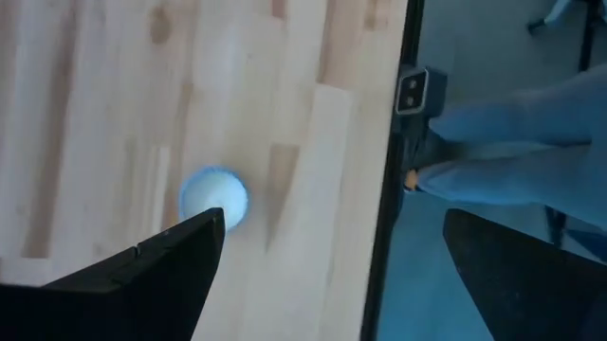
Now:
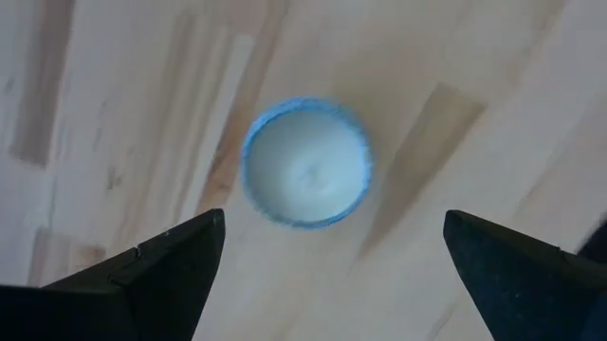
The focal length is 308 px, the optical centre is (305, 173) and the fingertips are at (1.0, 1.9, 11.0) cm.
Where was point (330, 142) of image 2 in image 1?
[224, 185]
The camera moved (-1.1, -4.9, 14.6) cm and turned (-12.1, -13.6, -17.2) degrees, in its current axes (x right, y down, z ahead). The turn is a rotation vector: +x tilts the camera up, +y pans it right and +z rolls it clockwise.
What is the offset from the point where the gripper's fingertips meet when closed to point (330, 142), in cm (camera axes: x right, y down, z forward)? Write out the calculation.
Same point in image 1: (224, 185)
Lens distortion: small
Corrected for the turn = (224, 185) rotated by (12.1, 13.6, 17.2) degrees = (307, 107)
Disparity in y = 107 - 142 = -35 px
Pixels from centre = 107 - 173 = -66 px
Depth = (focal length × move down - pixels from centre × move ahead) / disparity = (308 × (-4.9) - (-66) × 14.6) / (-35) = (-1509.2 - (-963.6)) / (-35) = -545.6 / (-35) = 15.6 cm
Right of the camera = (x - centre x) × depth / focal length = (330 - 305) × 15.6 / 308 = 1.3 cm
Down from the camera = (y - centre y) × depth / focal length = (142 - 173) × 15.6 / 308 = -1.6 cm
Offset = (right, down, depth) - fingertips = (1.3, -1.6, 15.6) - (1.0, 1.9, 11.0) = (0.3, -3.5, 4.6) cm
If I closed now, would that point be between the fingertips? no
